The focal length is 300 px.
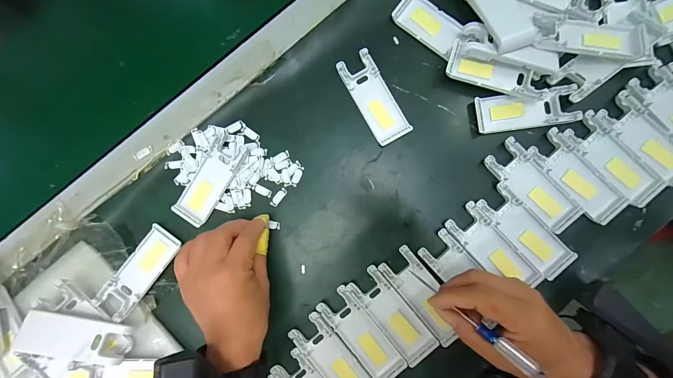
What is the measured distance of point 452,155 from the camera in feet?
1.08

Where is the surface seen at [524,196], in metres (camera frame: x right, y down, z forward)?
(0.203, 0.009, 0.318)

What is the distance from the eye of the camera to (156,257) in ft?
1.10

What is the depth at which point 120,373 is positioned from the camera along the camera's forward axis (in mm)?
323

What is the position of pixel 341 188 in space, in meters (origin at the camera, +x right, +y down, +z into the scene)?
(0.006, -0.001, 0.334)

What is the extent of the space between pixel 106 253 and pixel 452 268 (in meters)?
0.39

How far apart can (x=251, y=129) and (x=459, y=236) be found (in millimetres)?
261

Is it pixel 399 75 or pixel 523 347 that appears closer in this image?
pixel 523 347

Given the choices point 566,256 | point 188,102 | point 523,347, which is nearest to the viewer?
point 523,347

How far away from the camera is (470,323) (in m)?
0.26

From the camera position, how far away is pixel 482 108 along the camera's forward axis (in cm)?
31.9

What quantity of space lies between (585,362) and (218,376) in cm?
29.4

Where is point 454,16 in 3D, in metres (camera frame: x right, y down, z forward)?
(0.130, -0.190, 0.325)

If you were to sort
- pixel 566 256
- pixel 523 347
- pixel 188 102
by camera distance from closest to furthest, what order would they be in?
pixel 523 347, pixel 566 256, pixel 188 102

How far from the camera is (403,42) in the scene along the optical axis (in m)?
0.34

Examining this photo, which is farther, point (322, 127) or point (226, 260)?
point (322, 127)

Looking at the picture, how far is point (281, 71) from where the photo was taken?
0.34 meters

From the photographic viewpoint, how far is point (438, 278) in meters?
0.32

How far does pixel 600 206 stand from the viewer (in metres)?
0.30

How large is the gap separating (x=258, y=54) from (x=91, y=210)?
0.26 metres

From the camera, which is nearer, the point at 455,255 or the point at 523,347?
the point at 523,347

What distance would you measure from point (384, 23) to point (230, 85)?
0.622ft

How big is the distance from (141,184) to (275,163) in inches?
6.23
